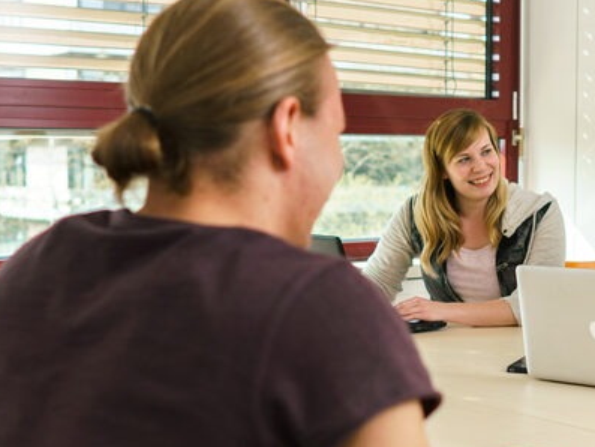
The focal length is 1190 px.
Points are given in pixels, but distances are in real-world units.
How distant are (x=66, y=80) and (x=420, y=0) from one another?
158cm

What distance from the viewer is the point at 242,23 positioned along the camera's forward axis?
3.55 feet

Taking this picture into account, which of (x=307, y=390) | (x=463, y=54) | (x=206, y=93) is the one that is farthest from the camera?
(x=463, y=54)

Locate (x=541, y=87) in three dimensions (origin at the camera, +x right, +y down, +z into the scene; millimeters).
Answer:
(1042, -576, 5080)

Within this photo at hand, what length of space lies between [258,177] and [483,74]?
4127 millimetres

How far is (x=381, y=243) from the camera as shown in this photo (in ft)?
13.0

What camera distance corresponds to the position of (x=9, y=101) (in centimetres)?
392

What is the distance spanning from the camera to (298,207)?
1.14 metres

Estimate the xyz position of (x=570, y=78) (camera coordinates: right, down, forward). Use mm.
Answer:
(1126, -595, 4915)

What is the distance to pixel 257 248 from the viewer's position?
3.16 feet

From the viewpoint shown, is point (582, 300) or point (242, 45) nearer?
point (242, 45)

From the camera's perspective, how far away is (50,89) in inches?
158

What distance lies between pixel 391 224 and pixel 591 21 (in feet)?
4.78

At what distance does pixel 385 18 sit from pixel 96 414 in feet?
13.2

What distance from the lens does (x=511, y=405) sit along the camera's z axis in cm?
216

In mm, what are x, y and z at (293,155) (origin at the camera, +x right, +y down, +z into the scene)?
(-3, -62, 1108)

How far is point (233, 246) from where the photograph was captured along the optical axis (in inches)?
37.9

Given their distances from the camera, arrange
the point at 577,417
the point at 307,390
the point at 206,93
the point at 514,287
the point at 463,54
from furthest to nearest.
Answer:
the point at 463,54 > the point at 514,287 > the point at 577,417 > the point at 206,93 > the point at 307,390

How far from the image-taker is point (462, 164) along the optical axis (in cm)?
369

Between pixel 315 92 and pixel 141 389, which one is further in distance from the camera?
pixel 315 92

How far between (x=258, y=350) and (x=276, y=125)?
27cm

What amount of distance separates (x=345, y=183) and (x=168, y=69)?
3.68 m

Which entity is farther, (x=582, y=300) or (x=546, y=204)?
(x=546, y=204)
